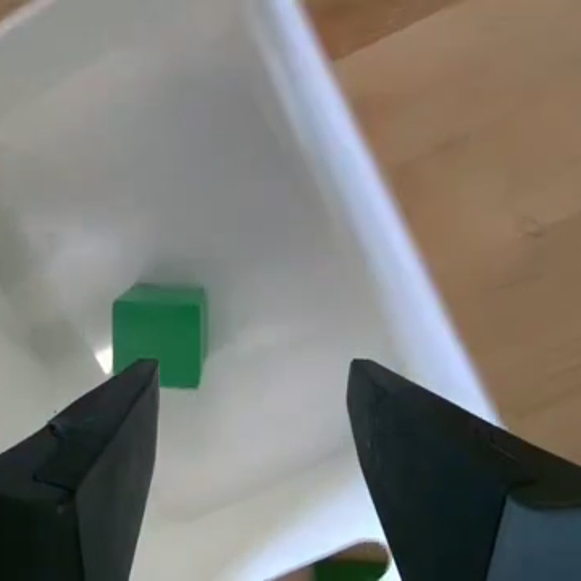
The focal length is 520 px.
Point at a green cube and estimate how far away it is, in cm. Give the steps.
Location: (158, 313)
Edge pixels: (113, 336), (205, 336)
Apparent span = 205 - 113 = 92 px
Physical span ≈ 3.1 cm
Depth = focal length * physical span / apparent span = 520 * 3.1 / 92 = 17.5 cm
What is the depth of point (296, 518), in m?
0.220
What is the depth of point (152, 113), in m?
0.195
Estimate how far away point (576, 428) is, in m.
0.209
